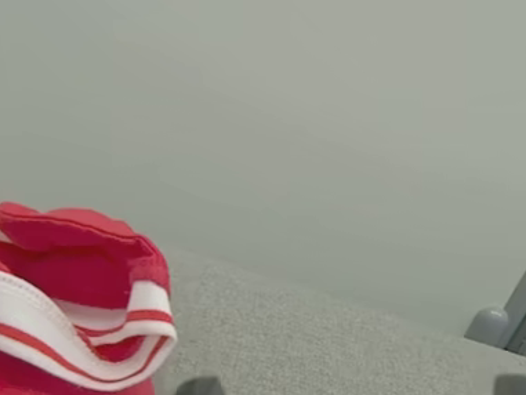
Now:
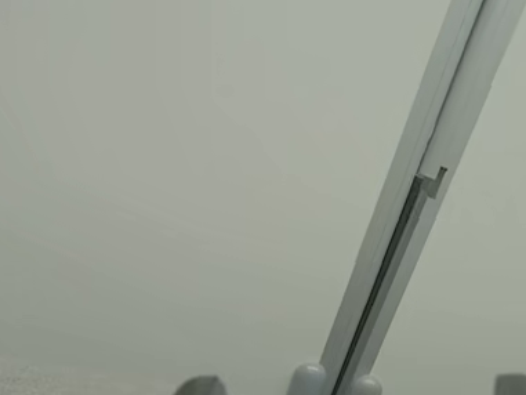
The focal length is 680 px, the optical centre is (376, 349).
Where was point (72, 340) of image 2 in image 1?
[271, 254]
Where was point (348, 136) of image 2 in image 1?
out of view
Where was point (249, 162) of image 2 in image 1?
[473, 88]
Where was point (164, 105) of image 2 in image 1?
[397, 21]
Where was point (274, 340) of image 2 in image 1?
[464, 277]
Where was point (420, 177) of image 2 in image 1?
out of view
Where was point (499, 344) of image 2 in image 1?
out of view
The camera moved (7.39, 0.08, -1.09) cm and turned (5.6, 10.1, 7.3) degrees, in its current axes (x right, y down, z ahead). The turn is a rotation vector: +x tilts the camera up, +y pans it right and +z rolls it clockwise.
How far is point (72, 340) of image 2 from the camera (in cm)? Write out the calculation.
Match in image 1: (271, 254)
Lens distortion: small
Corrected for the turn = (271, 254) rotated by (-5.6, -10.1, -7.3) degrees = (138, 341)
Parallax in x = 138 - 72 = 66 px
Pixels from centre = 138 - 376 = -238 px
Depth = (focal length × move right - pixels from centre × move ahead) / parallax = (680 × 7.39 - (-238) × (-1.09)) / 66 = (5025.2 - 259.42) / 66 = 4765.78 / 66 = 72.2 cm
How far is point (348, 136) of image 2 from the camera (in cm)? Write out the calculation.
Match in image 1: out of view, so can't triangulate
Estimated depth ≈ 68.0 cm
